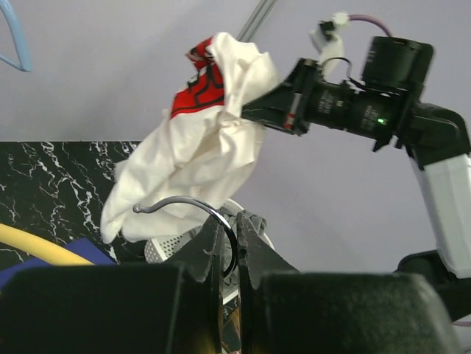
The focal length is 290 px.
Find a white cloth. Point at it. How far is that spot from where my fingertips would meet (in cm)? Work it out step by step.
Where the fingertips would meet: at (232, 217), depth ≈ 14.9 cm
White cloth: at (200, 155), depth ≈ 43.7 cm
Ahead = object depth - fingertip depth = 43.7 - 14.9 = 28.8 cm
Right of the fingertips ≈ -5.3 cm
Down from the fingertips ≈ -5.6 cm
Distance = sqrt(ahead^2 + right^2 + down^2) = sqrt(28.8^2 + (-5.3)^2 + (-5.6)^2) = 29.8 cm
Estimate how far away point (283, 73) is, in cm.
86.5
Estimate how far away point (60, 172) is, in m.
0.665
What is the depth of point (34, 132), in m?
0.670
